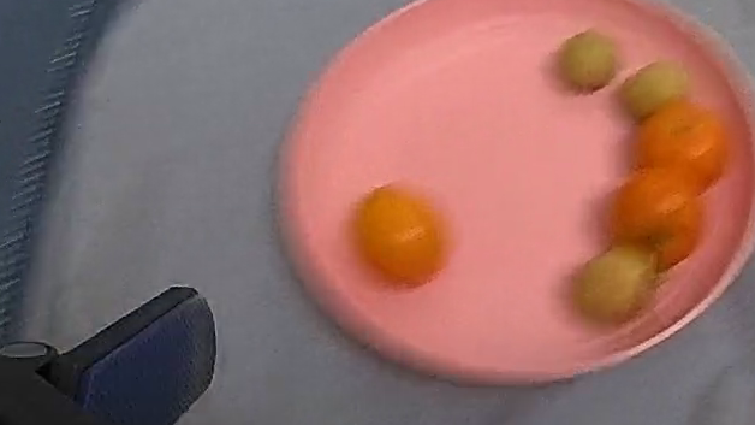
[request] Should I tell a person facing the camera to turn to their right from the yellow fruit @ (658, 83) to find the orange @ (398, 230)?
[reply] yes
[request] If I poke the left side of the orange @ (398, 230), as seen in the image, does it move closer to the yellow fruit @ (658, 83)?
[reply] yes
